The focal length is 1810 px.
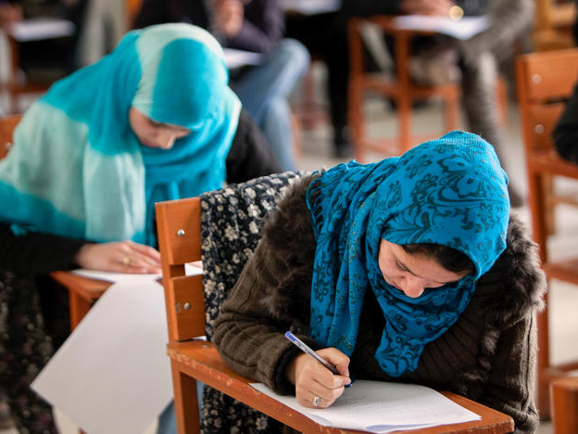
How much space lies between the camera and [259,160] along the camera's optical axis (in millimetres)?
4302

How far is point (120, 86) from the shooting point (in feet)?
12.8

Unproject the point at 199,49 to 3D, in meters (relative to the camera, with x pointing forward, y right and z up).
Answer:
(3.83, -0.19, 0.35)

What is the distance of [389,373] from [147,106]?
1.35 metres

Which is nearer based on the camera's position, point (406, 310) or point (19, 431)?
point (406, 310)

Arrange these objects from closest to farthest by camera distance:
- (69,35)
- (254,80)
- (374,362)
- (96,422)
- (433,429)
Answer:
1. (433,429)
2. (374,362)
3. (96,422)
4. (254,80)
5. (69,35)

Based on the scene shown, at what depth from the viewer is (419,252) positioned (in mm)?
2345

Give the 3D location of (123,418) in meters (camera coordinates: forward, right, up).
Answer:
(3.47, -0.32, -0.39)

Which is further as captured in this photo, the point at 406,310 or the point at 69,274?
the point at 69,274

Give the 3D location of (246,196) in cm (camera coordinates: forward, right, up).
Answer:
(313, -7, 4)

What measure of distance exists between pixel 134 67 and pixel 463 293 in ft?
4.96

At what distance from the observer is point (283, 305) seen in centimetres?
269

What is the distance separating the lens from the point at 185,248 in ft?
9.95

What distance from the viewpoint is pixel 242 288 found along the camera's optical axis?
111 inches

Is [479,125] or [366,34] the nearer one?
[479,125]

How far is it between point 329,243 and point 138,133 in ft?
4.72

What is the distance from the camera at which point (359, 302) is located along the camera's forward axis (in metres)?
2.58

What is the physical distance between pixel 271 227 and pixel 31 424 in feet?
4.73

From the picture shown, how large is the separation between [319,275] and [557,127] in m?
2.03

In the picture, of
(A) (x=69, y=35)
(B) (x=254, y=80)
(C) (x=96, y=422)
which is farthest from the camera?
(A) (x=69, y=35)

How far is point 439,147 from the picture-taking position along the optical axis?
2.35 m

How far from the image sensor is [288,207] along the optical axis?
2714mm

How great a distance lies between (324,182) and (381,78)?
7.26 metres
